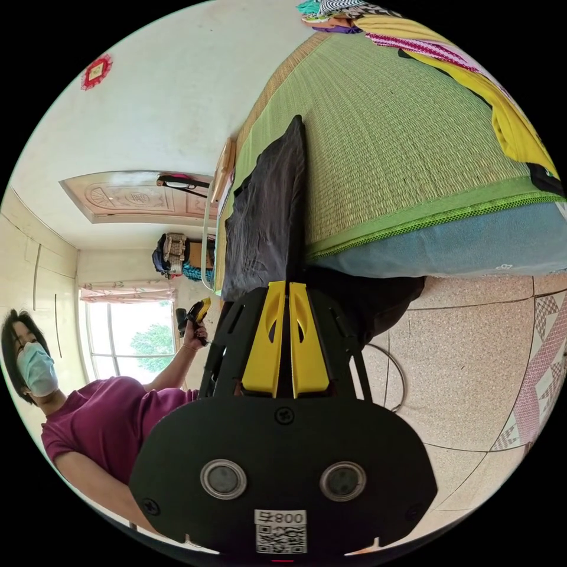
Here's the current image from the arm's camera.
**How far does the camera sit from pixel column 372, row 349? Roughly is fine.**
69 cm

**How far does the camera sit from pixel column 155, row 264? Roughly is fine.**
205 cm

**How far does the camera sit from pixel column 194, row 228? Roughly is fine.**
205 cm

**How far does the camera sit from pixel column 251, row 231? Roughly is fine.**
44 cm

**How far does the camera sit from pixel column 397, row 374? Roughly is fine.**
57 cm

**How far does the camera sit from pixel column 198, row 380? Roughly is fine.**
256 cm

